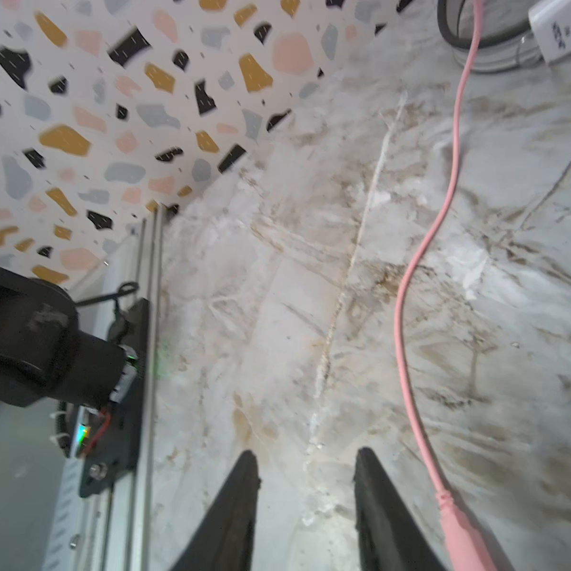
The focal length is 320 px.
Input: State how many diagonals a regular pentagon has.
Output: A regular pentagon has five diagonals.
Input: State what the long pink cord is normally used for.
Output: Carrying power or data
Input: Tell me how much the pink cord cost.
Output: Can't tell its price from the photo
Input: Does the plug at (x=462, y=534) lie closer than 6.1 inches to the tips of the claw? True or false?
Output: true
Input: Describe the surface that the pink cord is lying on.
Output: It is a pale, marble-patterned surface with brown and grey veining.
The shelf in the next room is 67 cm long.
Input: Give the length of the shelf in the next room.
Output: The shelf in the next room is 67 cm long.
